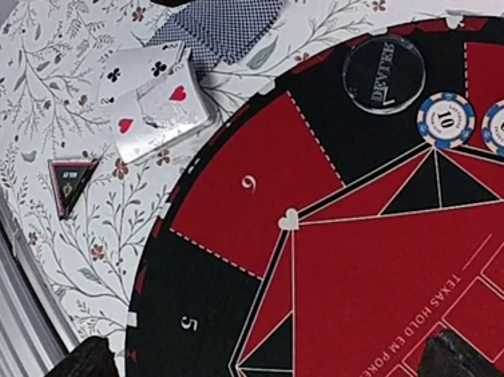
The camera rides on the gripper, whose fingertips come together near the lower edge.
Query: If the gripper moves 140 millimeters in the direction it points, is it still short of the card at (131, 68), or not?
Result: yes
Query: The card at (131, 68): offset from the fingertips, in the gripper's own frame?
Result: Move 126 millimeters to the left, 43 millimeters down and 346 millimeters forward.
